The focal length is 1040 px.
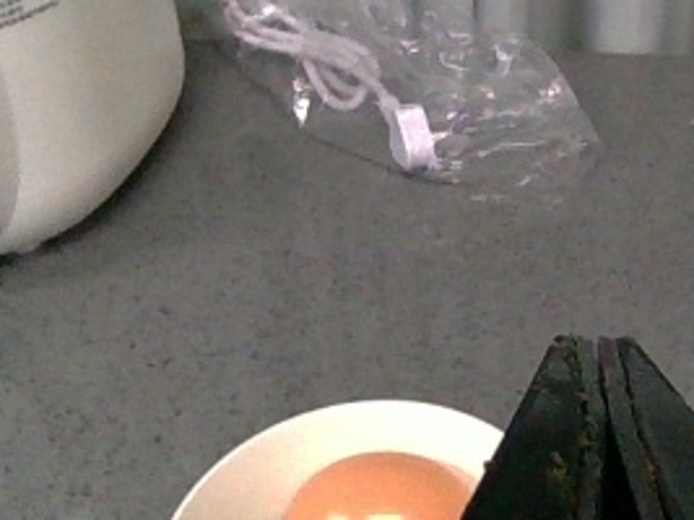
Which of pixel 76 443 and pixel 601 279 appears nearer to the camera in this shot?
pixel 76 443

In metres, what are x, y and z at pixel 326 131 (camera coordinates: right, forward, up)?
(-0.011, 0.580, 0.072)

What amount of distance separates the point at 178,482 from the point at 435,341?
11.7 centimetres

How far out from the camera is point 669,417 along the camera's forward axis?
8.4cm

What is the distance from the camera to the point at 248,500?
33.3cm

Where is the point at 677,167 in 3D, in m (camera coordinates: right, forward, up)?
(0.177, 0.537, 0.049)

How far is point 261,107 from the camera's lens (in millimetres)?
613

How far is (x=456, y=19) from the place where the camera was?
0.62m

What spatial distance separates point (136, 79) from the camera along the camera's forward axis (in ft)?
1.64

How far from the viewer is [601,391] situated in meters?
0.09

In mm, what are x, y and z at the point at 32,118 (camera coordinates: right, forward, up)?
(-128, 440, 59)

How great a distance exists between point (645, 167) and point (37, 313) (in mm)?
307

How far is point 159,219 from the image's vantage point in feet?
1.72

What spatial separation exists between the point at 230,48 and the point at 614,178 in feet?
0.89

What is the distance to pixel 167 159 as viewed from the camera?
0.57m

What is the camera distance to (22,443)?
412 mm

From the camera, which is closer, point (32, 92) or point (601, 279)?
point (32, 92)

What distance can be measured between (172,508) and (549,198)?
0.24m

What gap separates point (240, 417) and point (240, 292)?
77mm

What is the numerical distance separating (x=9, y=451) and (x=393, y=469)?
0.519ft
